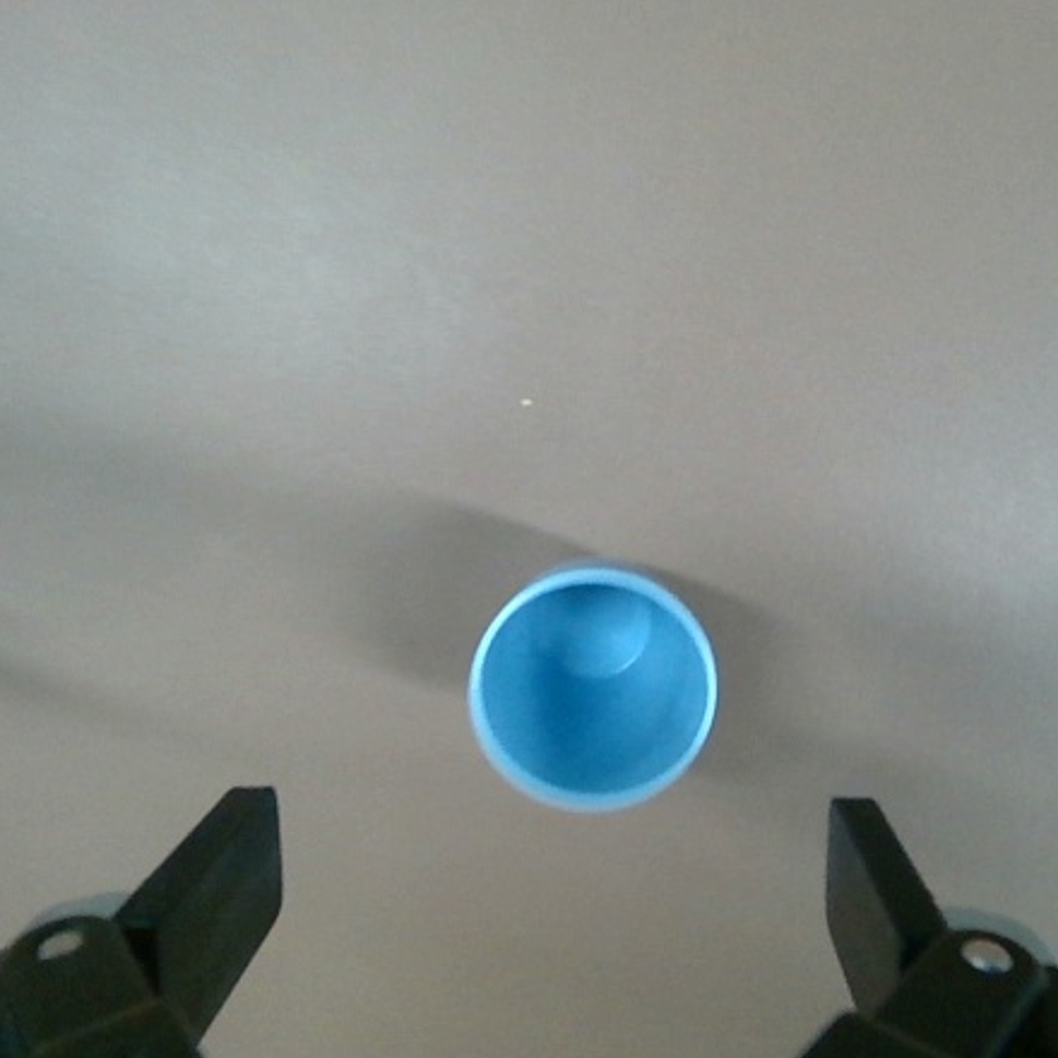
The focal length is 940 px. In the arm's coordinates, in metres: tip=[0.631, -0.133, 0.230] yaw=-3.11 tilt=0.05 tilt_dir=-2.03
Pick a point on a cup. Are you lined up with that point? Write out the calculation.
Cup: at (592, 691)
Where the gripper would land: (577, 616)
Error right in the image ≈ 0.005 m
Error up in the image ≈ -0.031 m
Image right, in the arm's axes = (cos(yaw), sin(yaw)) = (cos(-3.11), sin(-3.11)) = (-1.000, -0.032)
Image up, in the arm's axes = (-sin(yaw), cos(yaw)) = (0.032, -1.000)
Move = error right × image right + error up × image up = 0.005 × (-1.000, -0.032) + (-0.031) × (0.032, -1.000) = (-0.006, 0.031) m
Target = tip + move = (0.631, -0.133) + (-0.006, 0.031) = (0.625, -0.102) m
Length of the move = √((-0.006)² + 0.031²) = 0.032 m
Lined up (within 0.02 m)? 0.032 ≥ 0.02, so no
